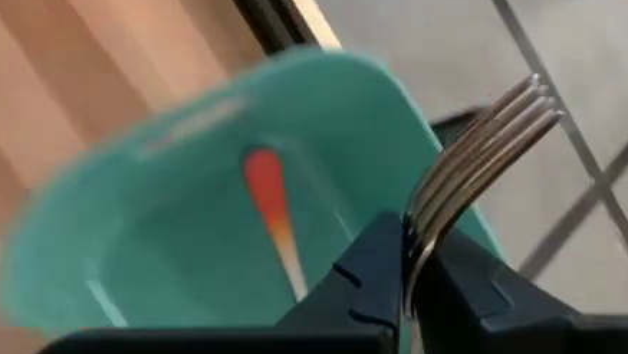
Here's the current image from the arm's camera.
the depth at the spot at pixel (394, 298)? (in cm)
Depth: 6 cm.
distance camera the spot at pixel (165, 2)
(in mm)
Looks like 231 mm.
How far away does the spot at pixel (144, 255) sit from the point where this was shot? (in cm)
That's 21 cm.
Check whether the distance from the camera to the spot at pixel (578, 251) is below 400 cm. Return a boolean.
true
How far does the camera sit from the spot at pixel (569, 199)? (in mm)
Roughly 1610 mm.
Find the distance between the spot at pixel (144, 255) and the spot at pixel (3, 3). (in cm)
12 cm or so.
